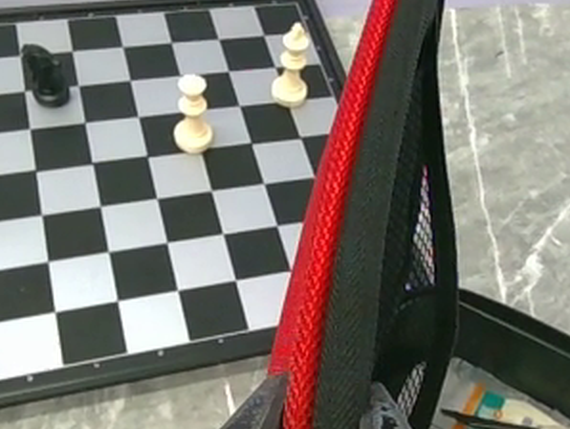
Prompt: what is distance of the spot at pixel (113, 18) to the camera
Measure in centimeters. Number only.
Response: 59.8

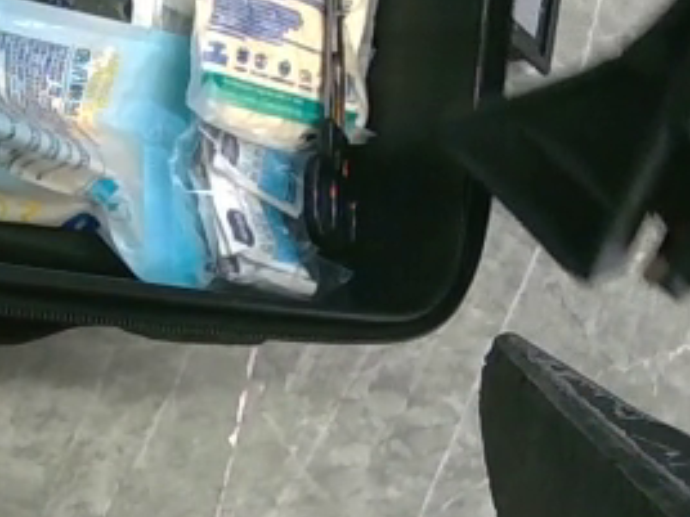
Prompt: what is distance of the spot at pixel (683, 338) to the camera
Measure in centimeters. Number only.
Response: 69.1

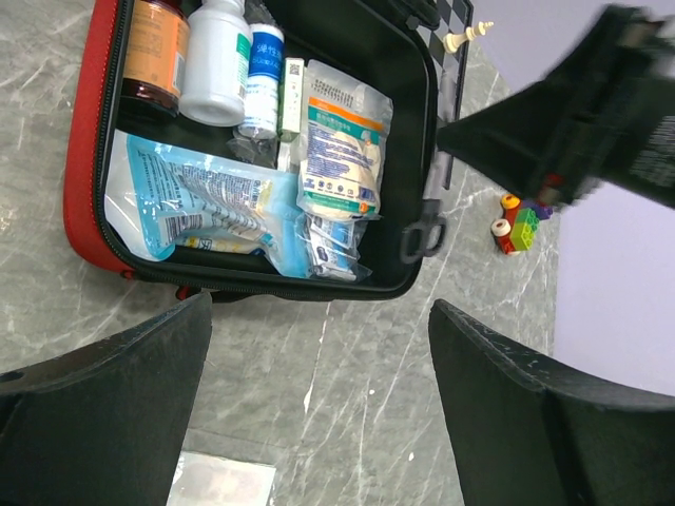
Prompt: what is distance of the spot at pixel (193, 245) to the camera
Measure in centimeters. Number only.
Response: 29.2

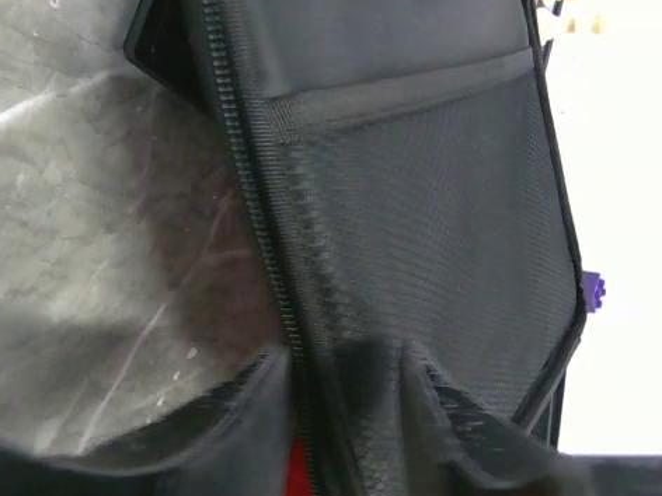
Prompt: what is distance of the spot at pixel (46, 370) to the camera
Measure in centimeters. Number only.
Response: 16.4

